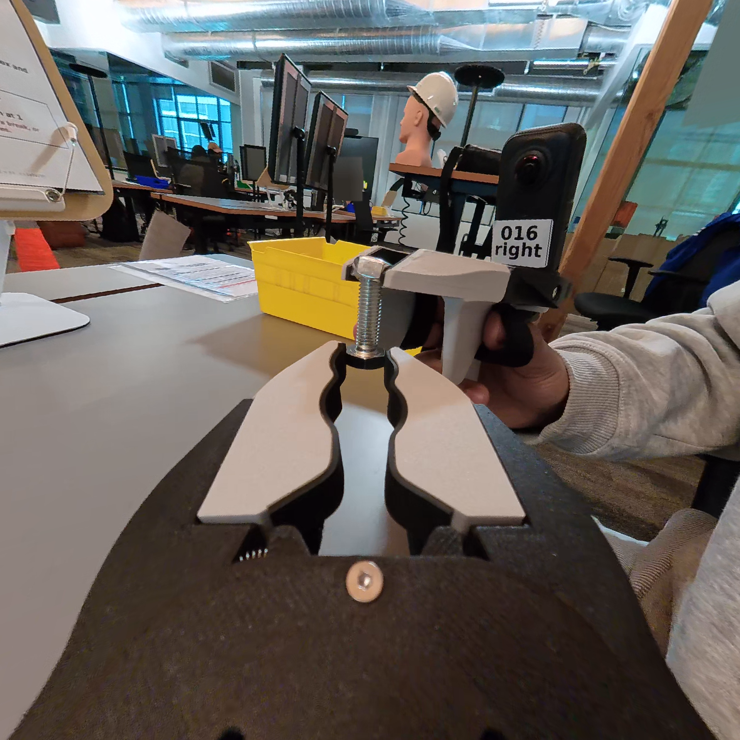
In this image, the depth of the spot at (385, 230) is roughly 4.13 m.
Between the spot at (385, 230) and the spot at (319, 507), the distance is 4.48 m.
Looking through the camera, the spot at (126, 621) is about 0.05 m away.
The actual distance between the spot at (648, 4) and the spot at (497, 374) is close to 4.60 m.
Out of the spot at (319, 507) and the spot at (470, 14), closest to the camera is the spot at (319, 507).
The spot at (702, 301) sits 1.54 m from the camera.
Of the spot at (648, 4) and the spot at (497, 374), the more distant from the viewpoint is the spot at (648, 4).
